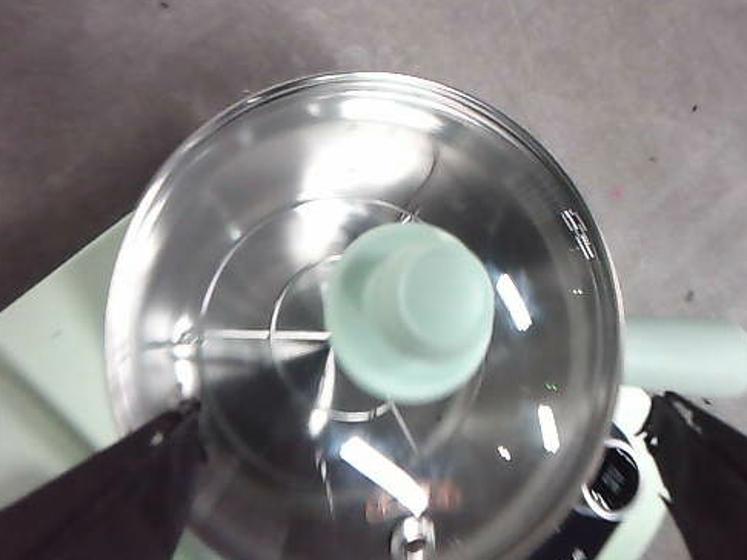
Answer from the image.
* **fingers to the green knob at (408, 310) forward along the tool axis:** 47 mm
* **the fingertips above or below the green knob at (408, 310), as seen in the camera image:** below
